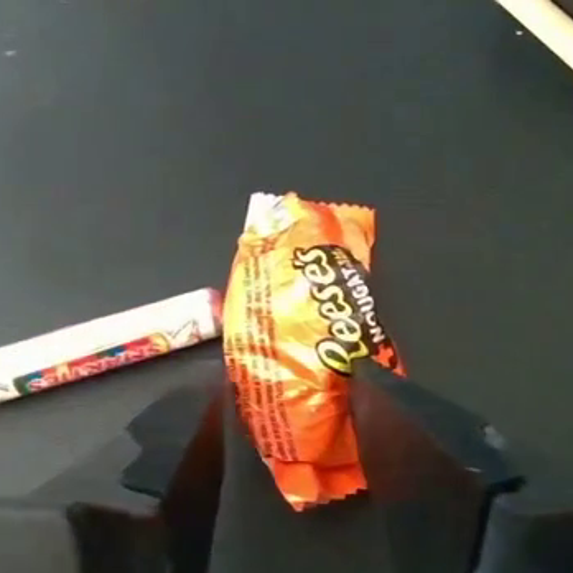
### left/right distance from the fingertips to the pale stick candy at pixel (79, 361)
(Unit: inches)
1.9 left

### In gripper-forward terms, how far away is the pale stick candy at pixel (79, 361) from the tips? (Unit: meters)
0.017

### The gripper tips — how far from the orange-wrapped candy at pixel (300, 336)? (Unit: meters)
0.012

